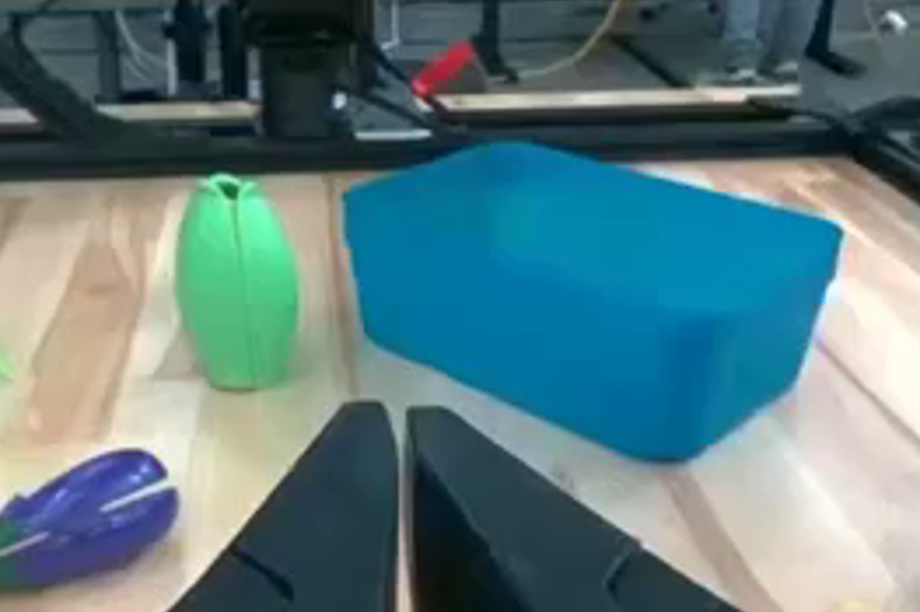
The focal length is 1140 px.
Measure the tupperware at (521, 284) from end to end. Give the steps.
Physical size ≈ 19.6 cm
Endpoints: (344, 239), (802, 356)
Size in pixels = √((802 - 344)² + (356 - 239)²) = 473 px
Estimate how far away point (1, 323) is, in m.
0.55
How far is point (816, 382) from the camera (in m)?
0.48
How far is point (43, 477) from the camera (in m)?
0.43
